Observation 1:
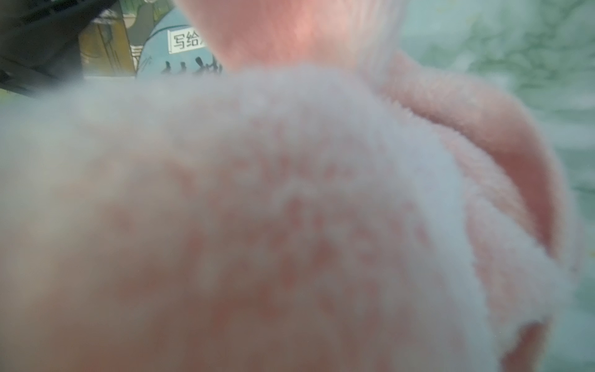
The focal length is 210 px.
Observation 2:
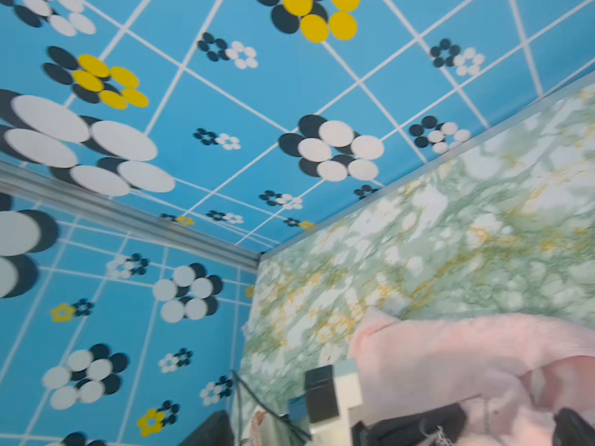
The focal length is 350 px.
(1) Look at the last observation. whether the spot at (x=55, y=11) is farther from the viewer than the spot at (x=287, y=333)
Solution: no
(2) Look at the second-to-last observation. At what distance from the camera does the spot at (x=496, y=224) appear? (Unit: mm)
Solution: The spot at (x=496, y=224) lies at roughly 63 mm from the camera.
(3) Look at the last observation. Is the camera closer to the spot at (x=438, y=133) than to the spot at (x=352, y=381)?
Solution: no
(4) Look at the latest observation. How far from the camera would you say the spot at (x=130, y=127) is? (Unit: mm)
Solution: Along the camera's viewing axis, the spot at (x=130, y=127) is 623 mm out.
